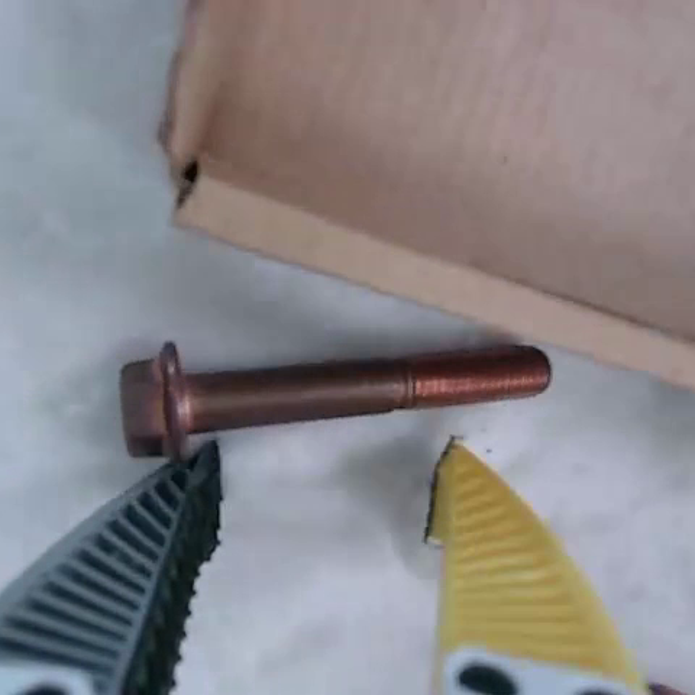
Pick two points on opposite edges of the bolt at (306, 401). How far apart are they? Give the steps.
Real size ≈ 7.4 cm
Edges: (120, 401), (504, 401)
Size in the image = 504 - 120 = 384 px
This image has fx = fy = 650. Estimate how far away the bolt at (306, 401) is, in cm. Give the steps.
Depth = focal length × real size / size in the image = 650 × 7.4 / 384 = 12.5 cm
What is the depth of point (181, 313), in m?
0.12
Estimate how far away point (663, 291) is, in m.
0.14
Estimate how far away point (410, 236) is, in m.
0.12
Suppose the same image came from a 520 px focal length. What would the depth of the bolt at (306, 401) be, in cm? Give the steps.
Depth = focal length × real size / size in the image = 520 × 7.4 / 384 = 10.0 cm
